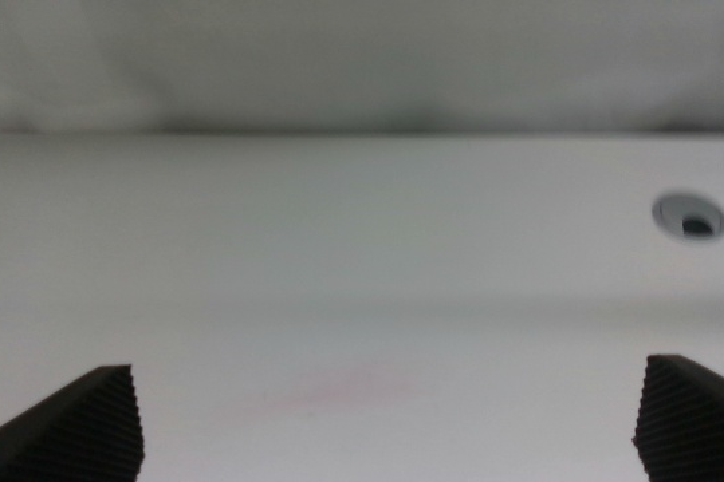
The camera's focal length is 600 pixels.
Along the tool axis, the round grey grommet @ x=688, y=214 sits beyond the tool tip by 13.6 in.
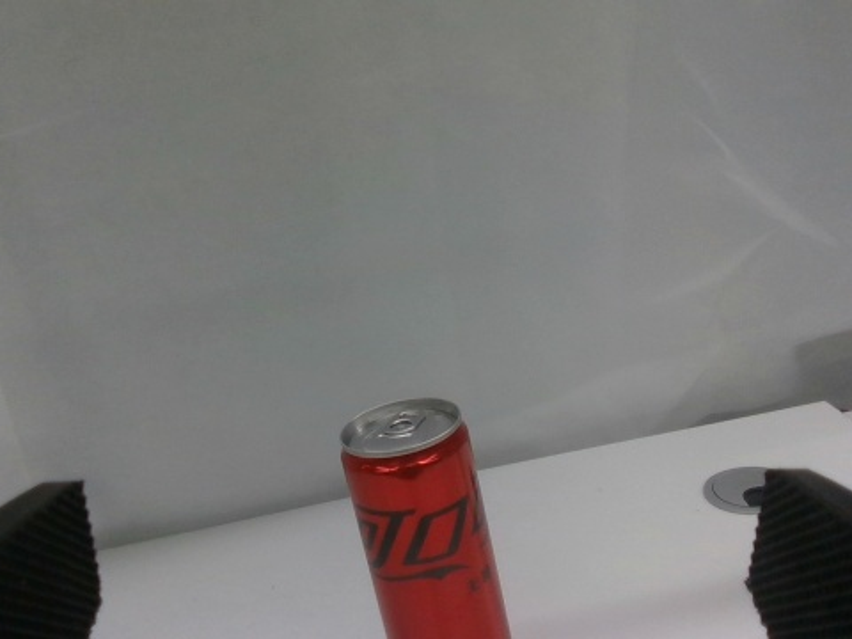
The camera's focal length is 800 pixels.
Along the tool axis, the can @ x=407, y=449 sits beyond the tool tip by 6.5 in.
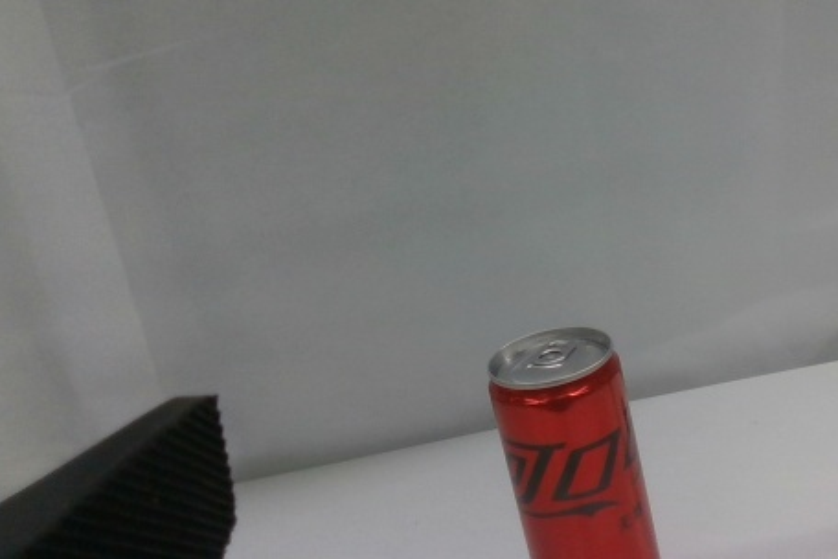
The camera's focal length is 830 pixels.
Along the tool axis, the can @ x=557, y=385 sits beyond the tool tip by 6.4 in.
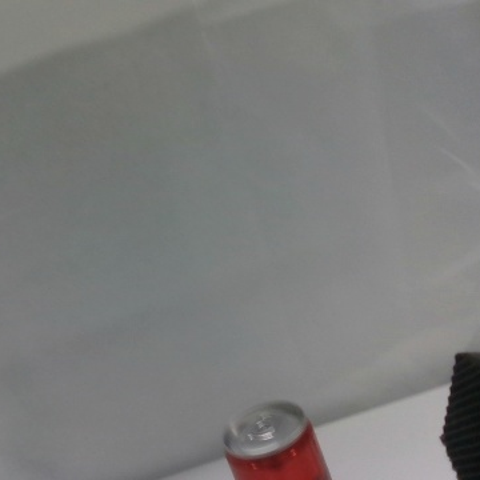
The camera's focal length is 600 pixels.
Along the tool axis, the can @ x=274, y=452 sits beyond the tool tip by 6.2 in.
